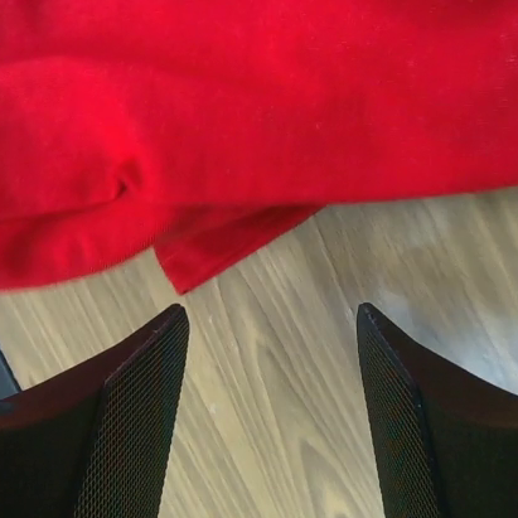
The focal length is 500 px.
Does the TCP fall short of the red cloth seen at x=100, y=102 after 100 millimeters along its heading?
No
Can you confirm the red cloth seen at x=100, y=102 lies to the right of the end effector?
No
